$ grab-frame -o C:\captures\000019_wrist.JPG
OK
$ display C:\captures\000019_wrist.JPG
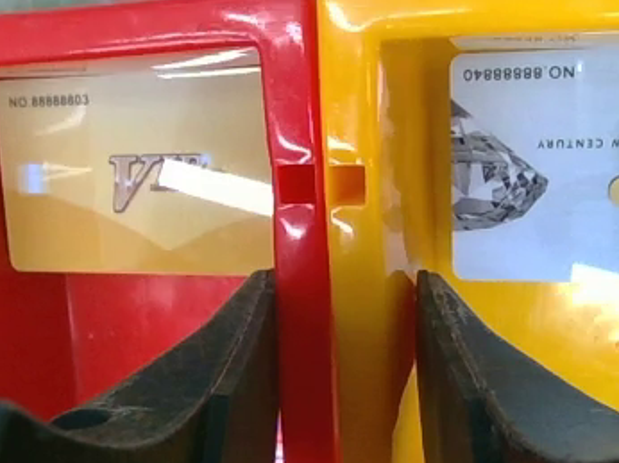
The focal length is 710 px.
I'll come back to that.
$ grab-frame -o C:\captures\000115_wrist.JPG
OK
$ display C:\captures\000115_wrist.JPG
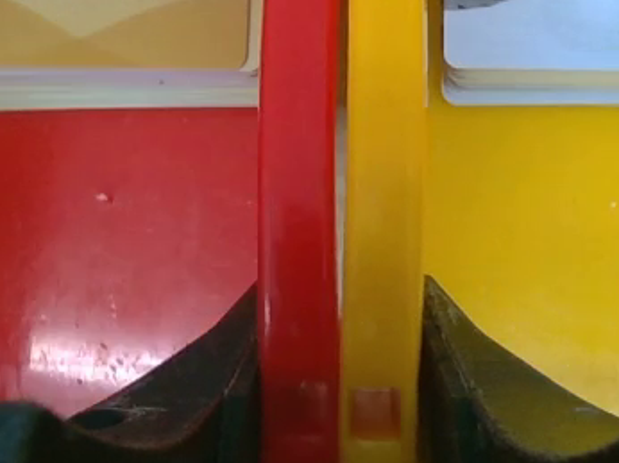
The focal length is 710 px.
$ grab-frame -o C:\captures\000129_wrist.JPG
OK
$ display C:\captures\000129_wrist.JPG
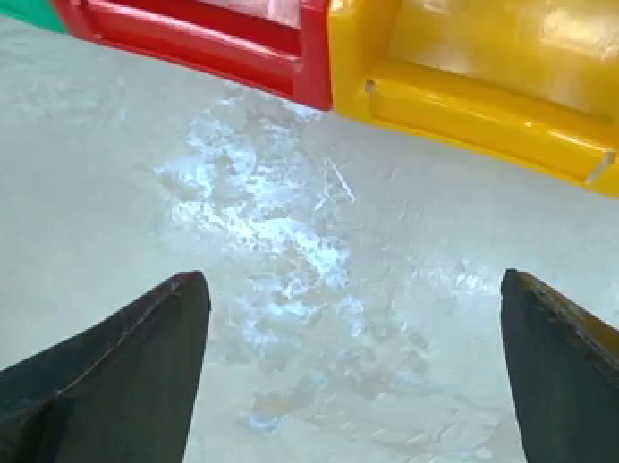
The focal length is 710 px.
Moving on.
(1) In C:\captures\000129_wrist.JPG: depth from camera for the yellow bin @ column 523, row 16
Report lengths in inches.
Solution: 11.2
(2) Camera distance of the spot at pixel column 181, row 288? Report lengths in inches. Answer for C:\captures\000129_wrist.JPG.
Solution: 5.3
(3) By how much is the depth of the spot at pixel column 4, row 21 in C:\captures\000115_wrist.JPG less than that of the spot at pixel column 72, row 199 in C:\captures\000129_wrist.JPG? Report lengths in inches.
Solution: 8.3
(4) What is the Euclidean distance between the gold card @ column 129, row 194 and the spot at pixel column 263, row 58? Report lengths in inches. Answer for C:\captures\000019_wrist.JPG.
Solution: 2.5
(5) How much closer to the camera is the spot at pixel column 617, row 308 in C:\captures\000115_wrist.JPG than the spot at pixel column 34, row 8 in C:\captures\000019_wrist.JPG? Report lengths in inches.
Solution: 2.5
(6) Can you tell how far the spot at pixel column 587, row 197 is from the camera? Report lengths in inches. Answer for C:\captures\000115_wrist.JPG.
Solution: 6.8
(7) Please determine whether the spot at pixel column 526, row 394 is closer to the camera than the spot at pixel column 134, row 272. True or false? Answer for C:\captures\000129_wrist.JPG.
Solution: True
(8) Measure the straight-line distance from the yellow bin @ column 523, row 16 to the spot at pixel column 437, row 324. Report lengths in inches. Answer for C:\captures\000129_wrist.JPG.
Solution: 5.7
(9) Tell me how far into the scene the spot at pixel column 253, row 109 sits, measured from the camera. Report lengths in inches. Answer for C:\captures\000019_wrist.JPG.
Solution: 6.3
